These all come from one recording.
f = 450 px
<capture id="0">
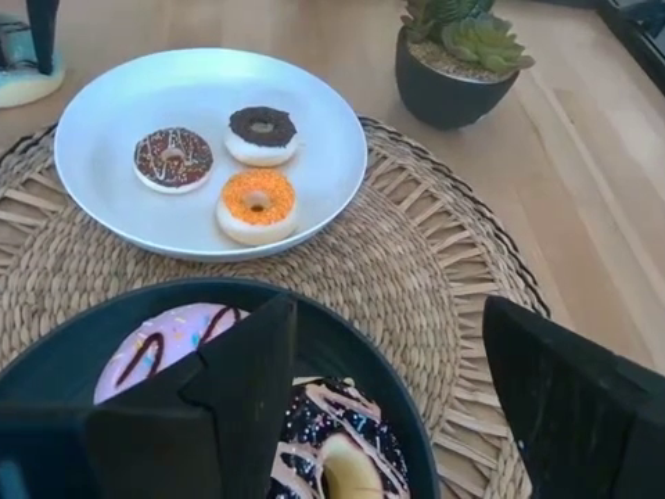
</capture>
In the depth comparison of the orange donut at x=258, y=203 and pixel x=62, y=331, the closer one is pixel x=62, y=331.
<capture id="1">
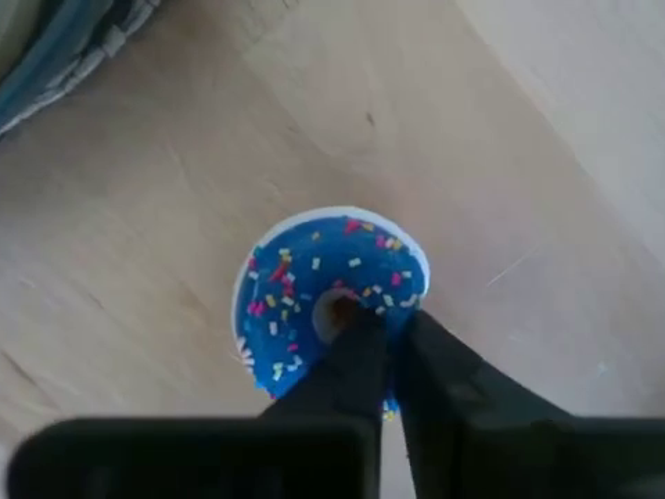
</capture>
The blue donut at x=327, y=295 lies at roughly 9.8 centimetres from the camera.
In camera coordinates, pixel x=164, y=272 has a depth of 11.7 centimetres.
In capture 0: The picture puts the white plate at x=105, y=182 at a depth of 28.1 centimetres.
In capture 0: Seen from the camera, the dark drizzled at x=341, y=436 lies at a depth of 17.5 centimetres.
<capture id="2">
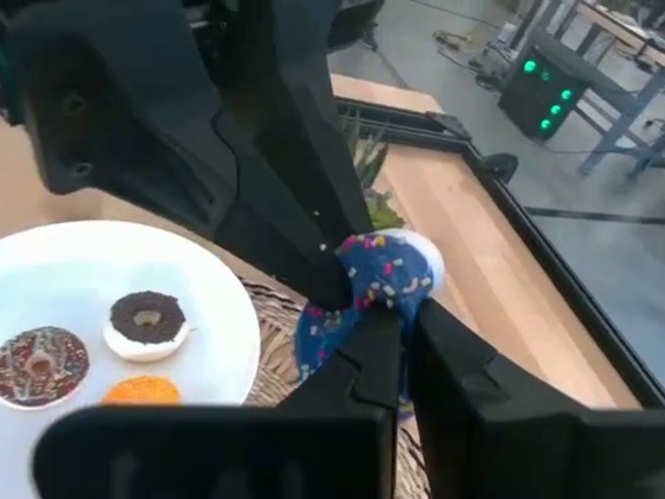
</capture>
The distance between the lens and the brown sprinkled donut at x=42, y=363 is 26.0 centimetres.
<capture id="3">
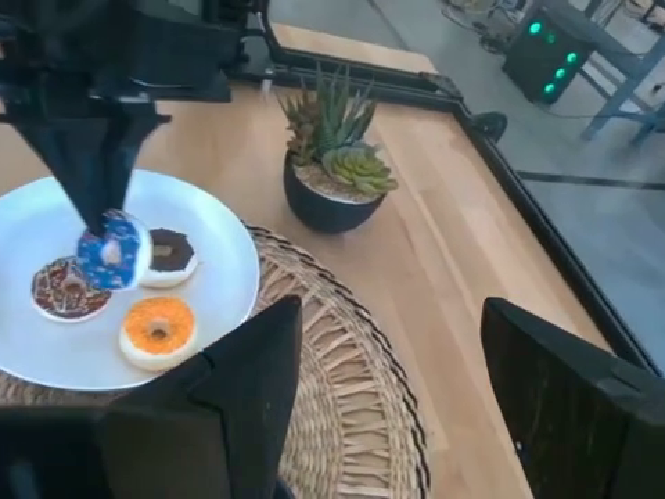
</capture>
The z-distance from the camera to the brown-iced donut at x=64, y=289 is 30.3 centimetres.
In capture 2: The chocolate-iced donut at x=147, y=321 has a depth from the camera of 29.7 centimetres.
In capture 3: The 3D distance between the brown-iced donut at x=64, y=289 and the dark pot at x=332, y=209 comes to 21.4 centimetres.
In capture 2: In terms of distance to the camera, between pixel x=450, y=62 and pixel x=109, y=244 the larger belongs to pixel x=450, y=62.
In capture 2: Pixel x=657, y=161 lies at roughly 358.8 centimetres from the camera.
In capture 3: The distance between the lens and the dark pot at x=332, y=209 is 40.9 centimetres.
